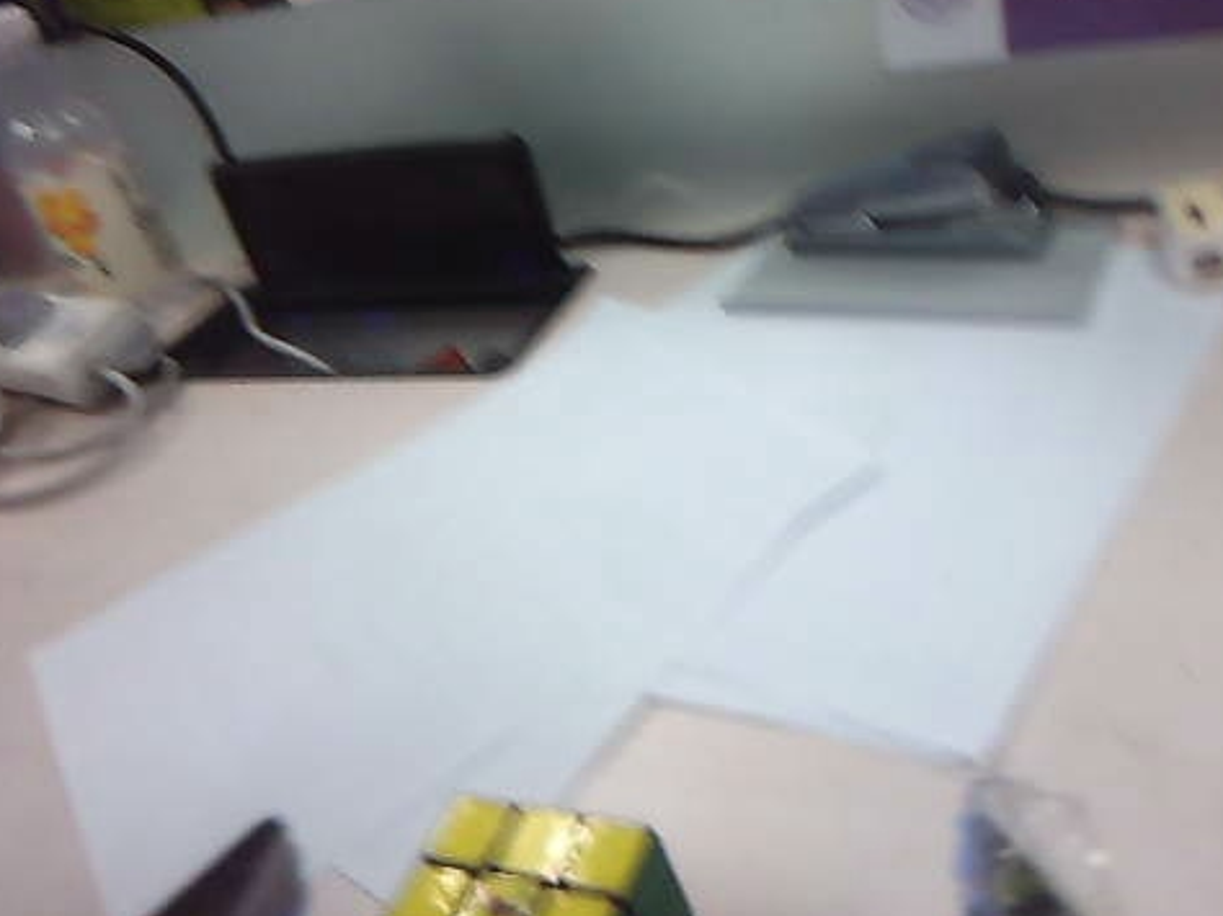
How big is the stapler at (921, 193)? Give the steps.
Physical size ≈ 11.7 cm
Edge pixels: (806, 193), (1038, 193)
Size in pixels = 1038 - 806 = 232 px
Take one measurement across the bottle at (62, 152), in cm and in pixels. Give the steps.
Physical size ≈ 6.1 cm
Edge pixels: (14, 178), (109, 127)
Size in pixels = √((109 - 14)² + (178 - 127)²) = 108 px
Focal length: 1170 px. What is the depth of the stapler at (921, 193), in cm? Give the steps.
Depth = focal length × physical size / size in pixels = 1170 × 11.7 / 232 = 59.0 cm
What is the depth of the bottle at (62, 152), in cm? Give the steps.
Depth = focal length × physical size / size in pixels = 1170 × 6.1 / 108 = 66.1 cm
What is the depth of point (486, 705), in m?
0.406
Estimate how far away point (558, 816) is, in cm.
28.9
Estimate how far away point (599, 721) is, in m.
0.387
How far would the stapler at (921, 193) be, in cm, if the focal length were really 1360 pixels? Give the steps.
Depth = focal length × physical size / size in pixels = 1360 × 11.7 / 232 = 68.6 cm
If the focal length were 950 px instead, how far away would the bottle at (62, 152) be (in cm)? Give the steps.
Depth = focal length × physical size / size in pixels = 950 × 6.1 / 108 = 53.7 cm
